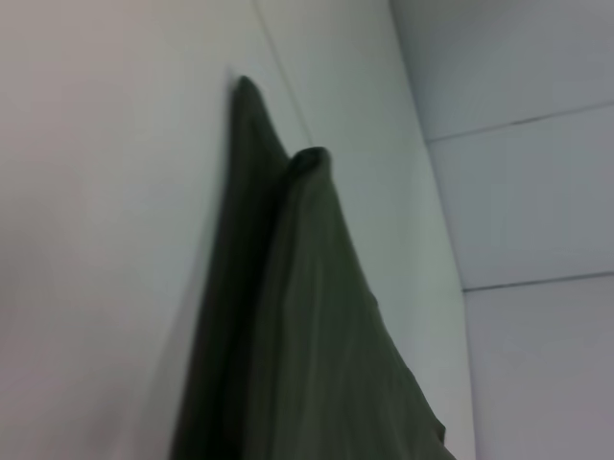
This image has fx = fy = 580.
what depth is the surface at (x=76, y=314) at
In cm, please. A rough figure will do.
16 centimeters

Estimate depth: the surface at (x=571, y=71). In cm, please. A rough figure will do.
94 centimeters

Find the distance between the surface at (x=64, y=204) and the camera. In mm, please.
166 millimeters

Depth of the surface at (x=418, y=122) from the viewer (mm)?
995 millimeters

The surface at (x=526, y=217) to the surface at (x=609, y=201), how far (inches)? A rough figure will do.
6 inches

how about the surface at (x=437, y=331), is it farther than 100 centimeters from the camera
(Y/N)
N

